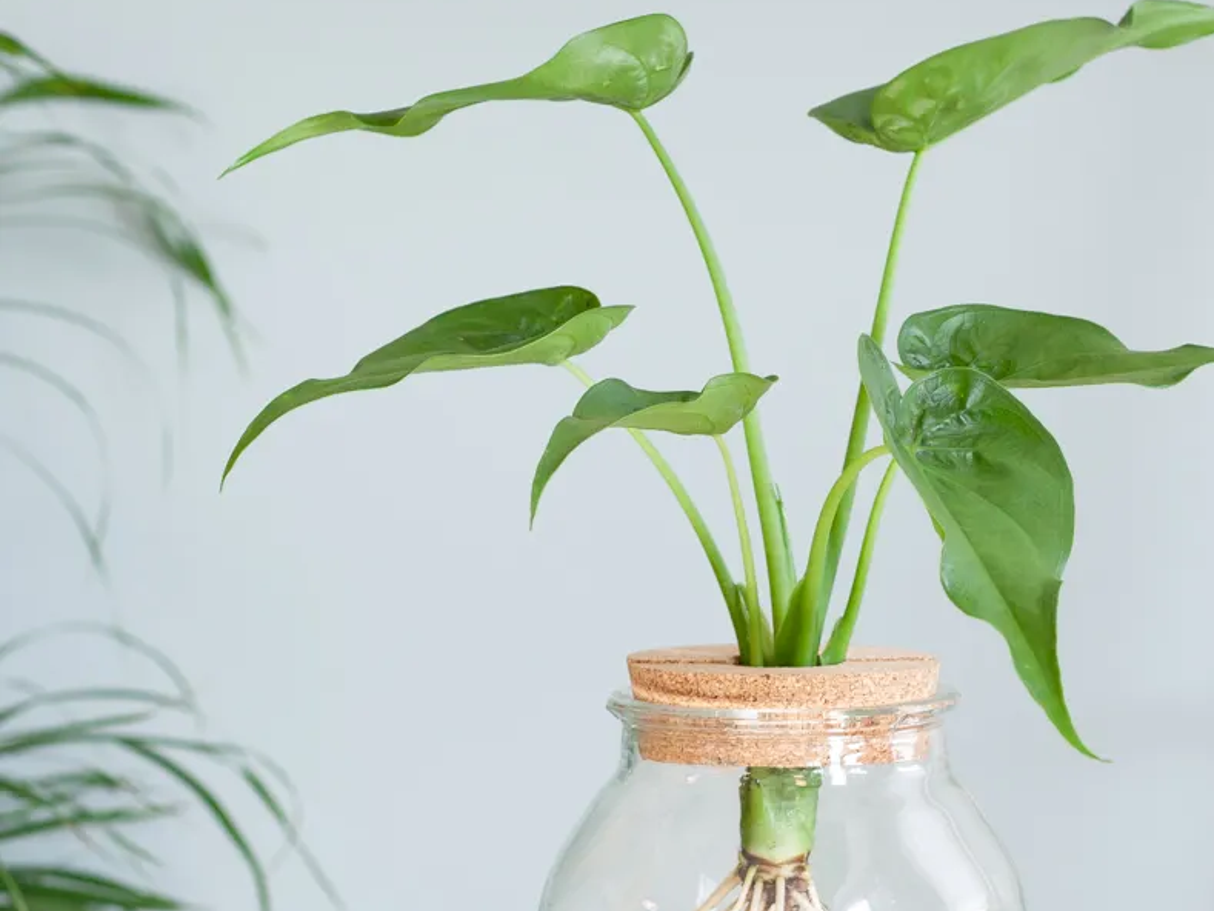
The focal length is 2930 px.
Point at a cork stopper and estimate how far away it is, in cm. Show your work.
Pixel: (780, 707)
Endpoints: (636, 704), (940, 707)
Apparent span = sqrt((940 - 636)**2 + (707 - 704)**2) = 304 px
Actual span ~ 10.5 cm
Distance = focal length * actual span / apparent span = 2930 * 10.5 / 304 = 101.2 cm
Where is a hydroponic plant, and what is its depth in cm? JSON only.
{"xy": [793, 614], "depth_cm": 102.1}
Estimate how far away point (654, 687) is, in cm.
101.8
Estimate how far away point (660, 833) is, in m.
1.011
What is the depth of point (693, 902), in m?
0.997
